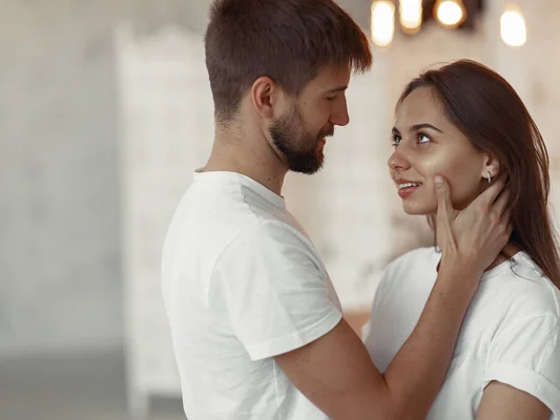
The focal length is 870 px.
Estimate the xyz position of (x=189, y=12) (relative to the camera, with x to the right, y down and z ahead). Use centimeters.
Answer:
(-74, -162, 717)

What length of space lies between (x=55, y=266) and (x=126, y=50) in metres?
2.47

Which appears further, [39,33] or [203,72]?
[39,33]

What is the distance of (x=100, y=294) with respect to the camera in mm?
6969

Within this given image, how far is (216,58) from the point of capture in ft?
5.38

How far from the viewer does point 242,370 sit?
1540 millimetres

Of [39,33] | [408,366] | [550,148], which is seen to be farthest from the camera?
[39,33]

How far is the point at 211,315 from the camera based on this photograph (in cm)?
153

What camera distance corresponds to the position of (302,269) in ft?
4.77

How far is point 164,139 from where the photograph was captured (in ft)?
16.8

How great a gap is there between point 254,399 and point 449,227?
492 mm

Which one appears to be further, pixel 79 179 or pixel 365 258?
pixel 79 179

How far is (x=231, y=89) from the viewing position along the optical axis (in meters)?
1.62

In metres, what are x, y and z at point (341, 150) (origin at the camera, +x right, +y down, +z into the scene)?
(0.39, -0.37, 5.44)

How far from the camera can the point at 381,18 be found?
4.19m

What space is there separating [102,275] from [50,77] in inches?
63.8

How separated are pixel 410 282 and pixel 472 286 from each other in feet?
0.96

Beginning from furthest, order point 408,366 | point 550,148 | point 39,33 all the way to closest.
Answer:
point 39,33, point 550,148, point 408,366

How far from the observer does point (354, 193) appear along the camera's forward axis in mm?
5506

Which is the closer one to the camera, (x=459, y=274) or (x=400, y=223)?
(x=459, y=274)

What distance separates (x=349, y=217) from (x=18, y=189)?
2.89 metres

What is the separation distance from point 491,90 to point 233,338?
706 mm

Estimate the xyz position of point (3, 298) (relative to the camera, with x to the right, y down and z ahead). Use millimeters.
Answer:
(-2170, 697, 6866)
